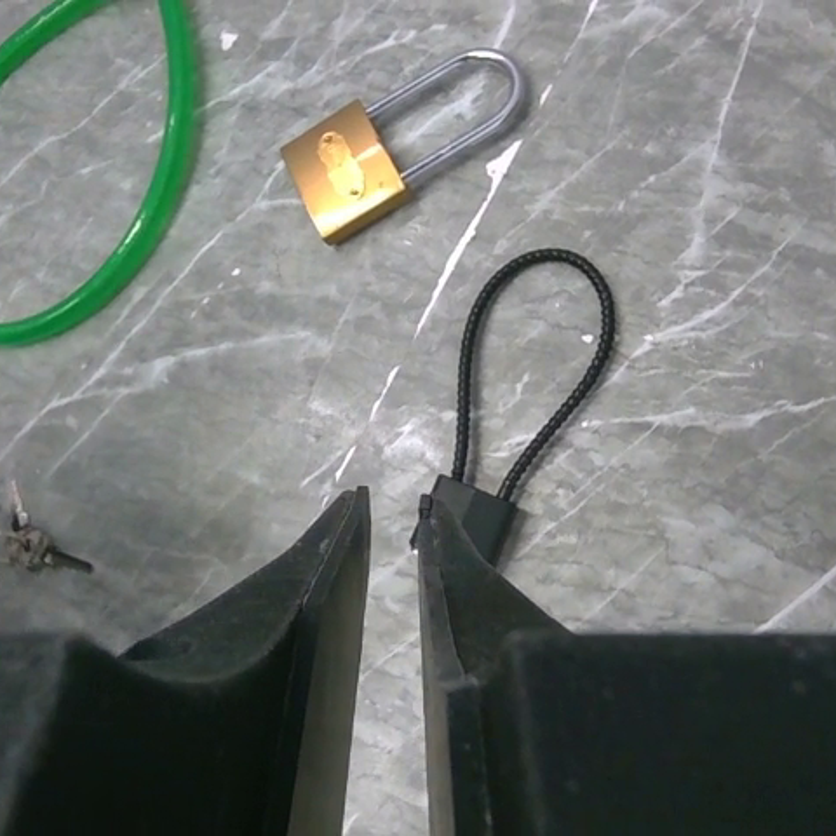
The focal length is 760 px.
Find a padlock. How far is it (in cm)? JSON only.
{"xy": [352, 182], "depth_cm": 34.3}
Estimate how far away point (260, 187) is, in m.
0.377
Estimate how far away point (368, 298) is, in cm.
34.5
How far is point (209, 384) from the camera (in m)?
0.362
